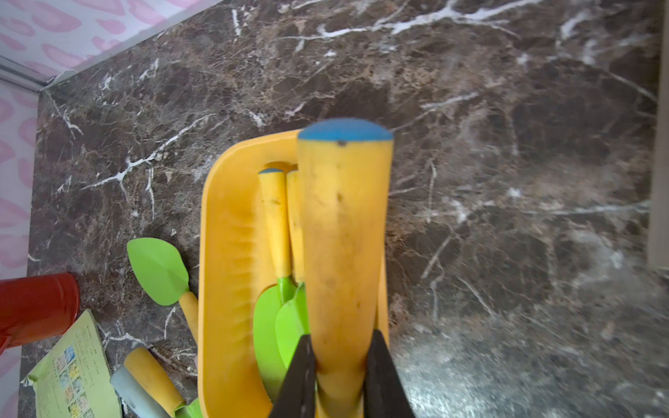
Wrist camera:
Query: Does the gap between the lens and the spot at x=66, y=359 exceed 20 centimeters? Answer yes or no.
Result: Yes
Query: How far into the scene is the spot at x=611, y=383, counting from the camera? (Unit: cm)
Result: 17.3 centimeters
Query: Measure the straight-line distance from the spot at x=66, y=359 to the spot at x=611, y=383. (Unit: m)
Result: 0.650 meters
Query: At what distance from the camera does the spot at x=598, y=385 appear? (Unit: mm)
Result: 175 millimeters
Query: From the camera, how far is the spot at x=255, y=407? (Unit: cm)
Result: 22.6 centimeters
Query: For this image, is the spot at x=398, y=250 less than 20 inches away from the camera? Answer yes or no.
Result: Yes
